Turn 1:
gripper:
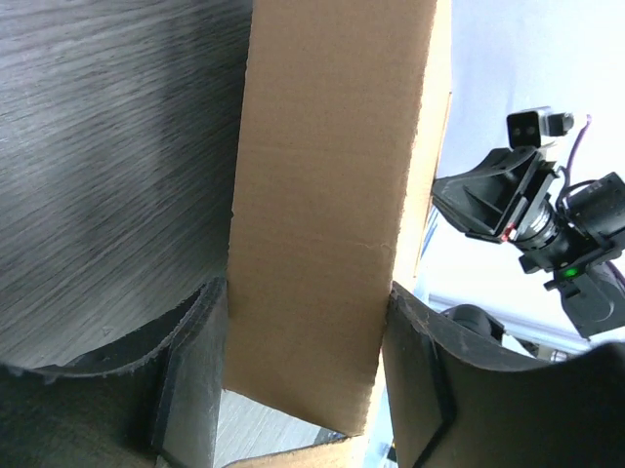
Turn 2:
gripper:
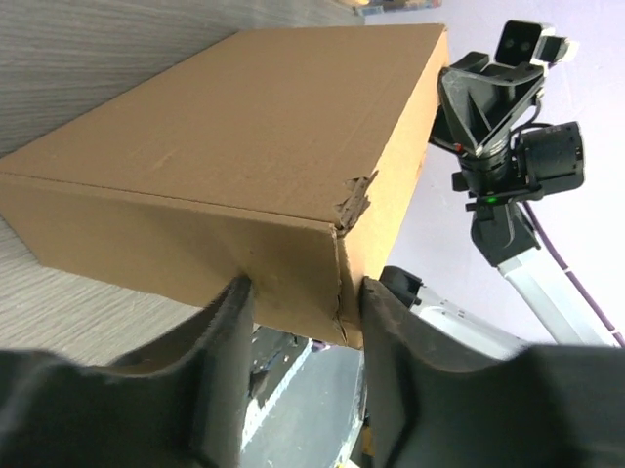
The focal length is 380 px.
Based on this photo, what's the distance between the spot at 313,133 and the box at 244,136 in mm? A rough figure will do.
A straight line from the spot at 313,133 to the box at 244,136 would be 29 mm long.
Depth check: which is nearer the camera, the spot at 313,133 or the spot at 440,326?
Of the spot at 313,133 and the spot at 440,326, nearest the camera position is the spot at 313,133.
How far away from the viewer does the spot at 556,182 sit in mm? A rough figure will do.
From the lens, the spot at 556,182 is about 385 mm away.
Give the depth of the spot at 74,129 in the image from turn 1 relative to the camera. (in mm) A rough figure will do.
Along the camera's viewing axis, the spot at 74,129 in the image from turn 1 is 125 mm out.
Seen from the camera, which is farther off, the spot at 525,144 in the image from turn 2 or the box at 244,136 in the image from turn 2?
Looking at the spot at 525,144 in the image from turn 2 and the box at 244,136 in the image from turn 2, the one further back is the spot at 525,144 in the image from turn 2.
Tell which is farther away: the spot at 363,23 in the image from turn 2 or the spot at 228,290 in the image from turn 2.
Of the spot at 363,23 in the image from turn 2 and the spot at 228,290 in the image from turn 2, the more distant from the viewpoint is the spot at 363,23 in the image from turn 2.
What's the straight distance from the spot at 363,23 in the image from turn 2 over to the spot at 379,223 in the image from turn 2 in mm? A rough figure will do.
The spot at 363,23 in the image from turn 2 and the spot at 379,223 in the image from turn 2 are 623 mm apart.
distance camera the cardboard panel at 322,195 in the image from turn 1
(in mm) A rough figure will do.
The distance from the camera to the cardboard panel at 322,195 in the image from turn 1 is 125 mm.
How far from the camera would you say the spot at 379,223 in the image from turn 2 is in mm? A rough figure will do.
Looking through the camera, the spot at 379,223 in the image from turn 2 is about 147 mm away.
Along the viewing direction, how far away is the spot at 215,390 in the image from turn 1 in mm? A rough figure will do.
The estimated depth of the spot at 215,390 in the image from turn 1 from the camera is 113 mm.
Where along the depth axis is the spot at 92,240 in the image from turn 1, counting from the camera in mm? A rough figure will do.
The estimated depth of the spot at 92,240 in the image from turn 1 from the camera is 138 mm.
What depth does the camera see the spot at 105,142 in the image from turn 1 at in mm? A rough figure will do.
The spot at 105,142 in the image from turn 1 is at a depth of 136 mm.
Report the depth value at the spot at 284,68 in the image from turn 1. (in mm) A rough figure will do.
The distance from the camera to the spot at 284,68 in the image from turn 1 is 122 mm.
